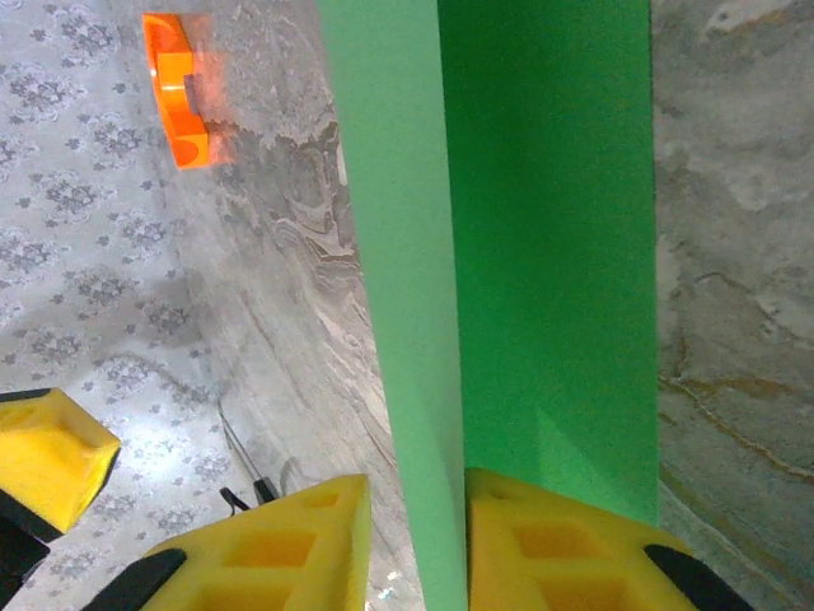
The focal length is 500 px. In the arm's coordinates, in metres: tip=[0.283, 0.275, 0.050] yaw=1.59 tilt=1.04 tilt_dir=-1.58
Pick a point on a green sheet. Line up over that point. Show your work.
Green sheet: at (541, 187)
Where the gripper would land: (535, 437)
Gap right in the picture ~ -0.004 m
Gap up in the picture ~ 0.053 m
Picture right, in the arm's axes = (cos(yaw), sin(yaw)) = (cos(1.59), sin(1.59)) = (-0.019, 1.000)
Picture up, in the arm's axes = (-sin(yaw), cos(yaw)) = (-1.000, -0.019)
Move = gap right * picture right + gap up * picture up = -0.004 * (-0.019, 1.000) + 0.053 * (-1.000, -0.019) = (-0.053, -0.005) m
Goal = tip + move = (0.283, 0.275) + (-0.053, -0.005) = (0.230, 0.270) m
Distance to move = sqrt((-0.053)**2 + (-0.005)**2) = 0.053 m
Lined up before moving (within 0.02 m)? 0.053 >= 0.02, so no
